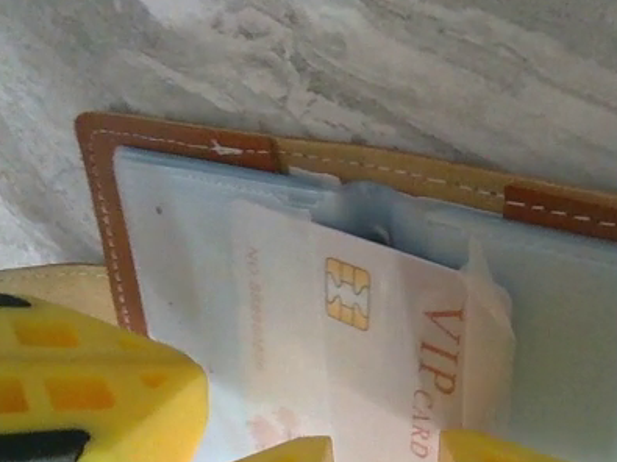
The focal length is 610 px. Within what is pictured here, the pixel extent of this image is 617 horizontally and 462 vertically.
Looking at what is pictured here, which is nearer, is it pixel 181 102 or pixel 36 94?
pixel 181 102

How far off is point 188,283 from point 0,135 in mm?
81

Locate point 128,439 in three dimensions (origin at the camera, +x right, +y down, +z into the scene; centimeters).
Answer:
(-2.8, 3.2, 9.8)

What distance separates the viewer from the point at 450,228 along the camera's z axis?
0.282 feet

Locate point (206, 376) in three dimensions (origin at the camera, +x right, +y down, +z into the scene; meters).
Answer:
(-0.022, 0.032, 0.138)

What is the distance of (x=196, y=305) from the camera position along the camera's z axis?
5.20 inches

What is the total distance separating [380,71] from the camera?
0.307 feet

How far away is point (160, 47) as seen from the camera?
0.123m

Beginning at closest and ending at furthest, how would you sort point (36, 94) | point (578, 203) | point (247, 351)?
point (578, 203) < point (247, 351) < point (36, 94)

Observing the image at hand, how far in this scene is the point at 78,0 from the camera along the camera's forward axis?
13.3cm

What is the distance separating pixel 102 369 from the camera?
0.366 ft

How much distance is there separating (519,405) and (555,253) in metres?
0.025

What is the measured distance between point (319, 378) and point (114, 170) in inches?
2.66

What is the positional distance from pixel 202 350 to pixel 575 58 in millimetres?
97

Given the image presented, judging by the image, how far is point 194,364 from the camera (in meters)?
0.124

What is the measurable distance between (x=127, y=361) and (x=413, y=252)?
6.0 cm

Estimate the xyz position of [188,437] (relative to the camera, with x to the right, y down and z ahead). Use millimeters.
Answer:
(-23, 39, 119)

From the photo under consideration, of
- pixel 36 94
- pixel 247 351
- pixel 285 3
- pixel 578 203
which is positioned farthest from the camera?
pixel 36 94

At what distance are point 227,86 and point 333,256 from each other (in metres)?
0.040

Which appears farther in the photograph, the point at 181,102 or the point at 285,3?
the point at 181,102

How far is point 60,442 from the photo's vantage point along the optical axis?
0.091m

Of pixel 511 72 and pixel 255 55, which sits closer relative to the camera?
pixel 511 72

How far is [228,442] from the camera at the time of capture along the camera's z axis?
0.464 ft
